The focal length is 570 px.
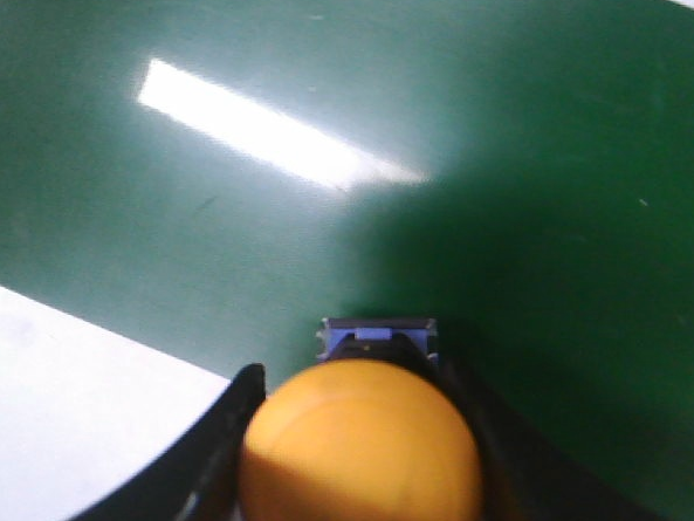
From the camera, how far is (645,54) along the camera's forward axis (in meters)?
0.154

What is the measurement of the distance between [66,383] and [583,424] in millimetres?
213

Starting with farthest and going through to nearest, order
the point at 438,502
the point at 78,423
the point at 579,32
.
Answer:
1. the point at 78,423
2. the point at 579,32
3. the point at 438,502

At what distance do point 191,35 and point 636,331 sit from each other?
0.498ft

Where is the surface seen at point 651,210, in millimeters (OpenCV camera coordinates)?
(83, -14, 158)

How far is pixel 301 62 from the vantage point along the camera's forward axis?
164mm

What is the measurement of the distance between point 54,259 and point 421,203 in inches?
4.47

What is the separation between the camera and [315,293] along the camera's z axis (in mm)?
172

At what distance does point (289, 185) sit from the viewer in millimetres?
168

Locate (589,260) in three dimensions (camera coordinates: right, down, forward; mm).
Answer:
(68, 0, 162)

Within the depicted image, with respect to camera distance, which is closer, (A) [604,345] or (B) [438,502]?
(B) [438,502]

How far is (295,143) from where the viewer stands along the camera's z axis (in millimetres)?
167

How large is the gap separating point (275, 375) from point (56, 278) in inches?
2.92

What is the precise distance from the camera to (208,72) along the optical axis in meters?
0.167

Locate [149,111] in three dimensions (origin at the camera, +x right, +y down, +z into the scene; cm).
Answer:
(-5.8, -4.4, 17.0)

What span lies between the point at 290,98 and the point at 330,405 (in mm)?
107

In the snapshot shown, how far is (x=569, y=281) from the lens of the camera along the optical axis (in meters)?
0.163

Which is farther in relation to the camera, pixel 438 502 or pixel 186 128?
pixel 186 128

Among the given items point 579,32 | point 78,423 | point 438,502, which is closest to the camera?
point 438,502

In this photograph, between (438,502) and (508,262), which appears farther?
(508,262)

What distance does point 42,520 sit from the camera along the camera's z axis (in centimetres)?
26.6

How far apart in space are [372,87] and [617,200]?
75 mm

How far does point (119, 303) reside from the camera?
17.9 cm
